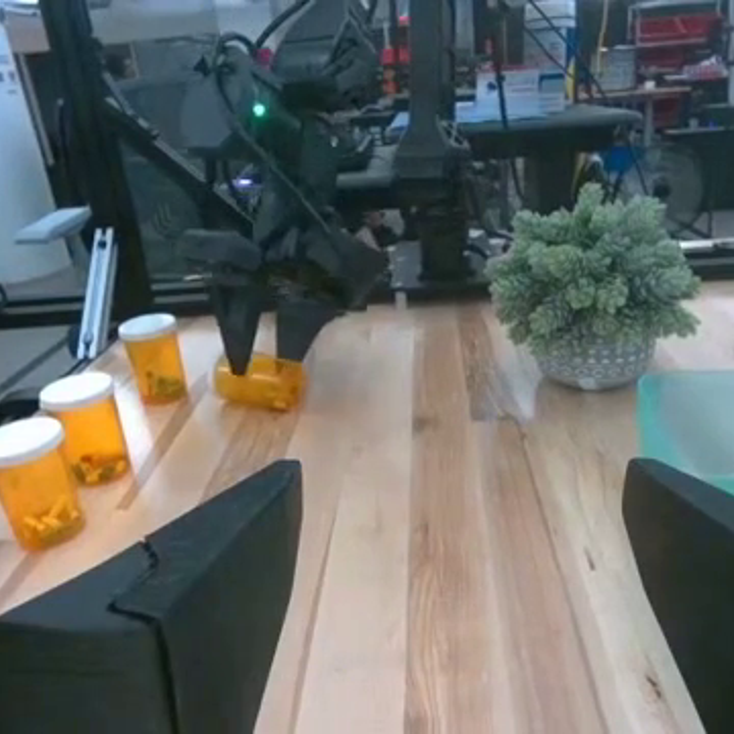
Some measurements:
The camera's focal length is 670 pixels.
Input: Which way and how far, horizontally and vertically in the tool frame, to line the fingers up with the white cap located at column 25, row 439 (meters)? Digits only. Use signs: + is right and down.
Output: (-0.217, 0.108)
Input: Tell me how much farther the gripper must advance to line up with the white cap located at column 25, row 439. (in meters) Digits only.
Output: 0.232
